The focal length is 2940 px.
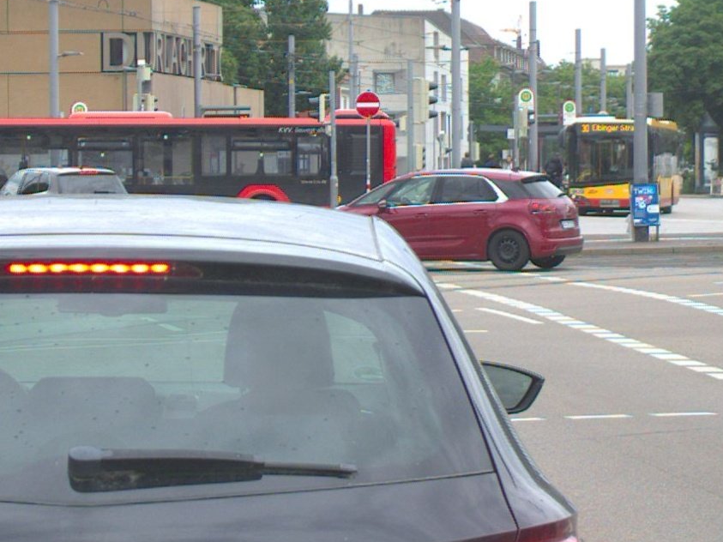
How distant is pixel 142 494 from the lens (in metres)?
4.30

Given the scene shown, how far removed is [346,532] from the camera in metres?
4.38

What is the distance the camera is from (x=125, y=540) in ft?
14.4

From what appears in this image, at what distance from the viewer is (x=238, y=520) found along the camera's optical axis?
4.24 metres

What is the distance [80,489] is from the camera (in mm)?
4231

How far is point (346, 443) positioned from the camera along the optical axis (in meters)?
4.38

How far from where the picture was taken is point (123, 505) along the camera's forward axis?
4311 mm

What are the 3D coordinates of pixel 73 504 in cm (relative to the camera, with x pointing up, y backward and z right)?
(-34, -425, -42)

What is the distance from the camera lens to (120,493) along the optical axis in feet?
14.1

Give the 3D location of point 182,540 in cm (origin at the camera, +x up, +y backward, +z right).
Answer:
(-39, -424, -26)

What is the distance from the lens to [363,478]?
4.55 meters

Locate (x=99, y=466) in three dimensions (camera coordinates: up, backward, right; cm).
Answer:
(-29, -433, -39)
